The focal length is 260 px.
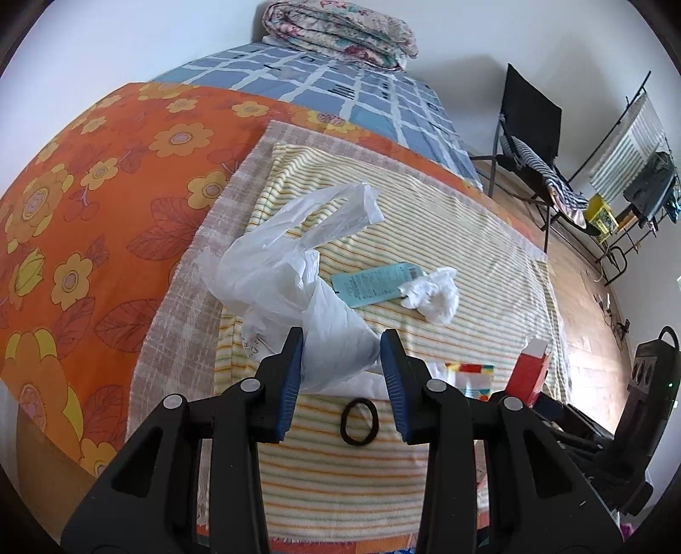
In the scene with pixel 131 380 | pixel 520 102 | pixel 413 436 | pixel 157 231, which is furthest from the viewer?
pixel 520 102

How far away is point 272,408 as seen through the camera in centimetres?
6.7

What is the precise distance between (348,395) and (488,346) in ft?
0.665

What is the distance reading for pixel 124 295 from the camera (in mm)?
183

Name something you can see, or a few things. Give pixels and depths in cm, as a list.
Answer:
- white plastic bag (294,277): 11.7 cm
- striped towel (447,239): 35.9 cm

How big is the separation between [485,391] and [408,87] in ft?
4.340

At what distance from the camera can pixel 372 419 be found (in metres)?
0.196

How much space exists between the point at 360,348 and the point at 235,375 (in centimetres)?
11.4

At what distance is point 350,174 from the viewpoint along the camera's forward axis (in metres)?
0.354

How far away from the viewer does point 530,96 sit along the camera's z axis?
104.4cm

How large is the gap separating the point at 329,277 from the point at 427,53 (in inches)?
66.97

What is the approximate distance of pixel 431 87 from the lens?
1330mm

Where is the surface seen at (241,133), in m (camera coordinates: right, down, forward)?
(-0.158, -0.214, 0.354)

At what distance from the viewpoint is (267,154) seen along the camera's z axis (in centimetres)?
32.6

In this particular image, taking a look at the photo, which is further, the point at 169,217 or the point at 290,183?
the point at 290,183

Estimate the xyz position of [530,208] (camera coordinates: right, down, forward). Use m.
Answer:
(1.418, -0.453, 1.554)

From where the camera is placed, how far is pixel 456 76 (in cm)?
122.4

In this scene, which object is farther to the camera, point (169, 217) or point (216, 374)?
point (169, 217)
